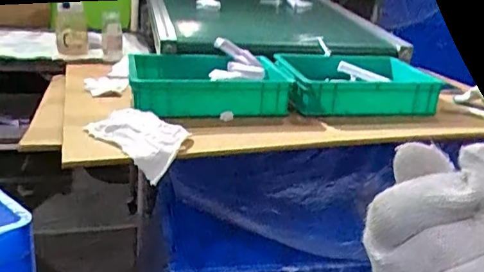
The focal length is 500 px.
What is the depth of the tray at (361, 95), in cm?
122.6
